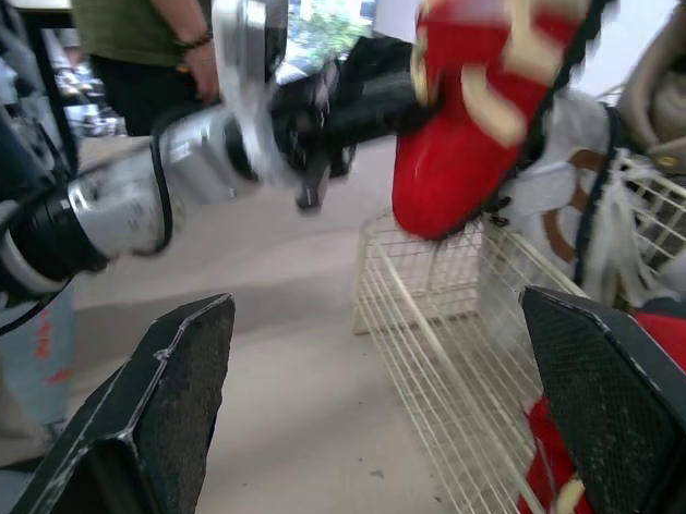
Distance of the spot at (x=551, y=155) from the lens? 0.220 m
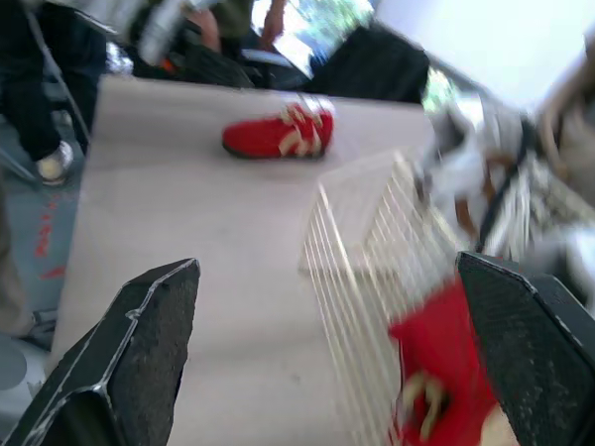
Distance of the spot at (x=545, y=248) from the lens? 0.192 m
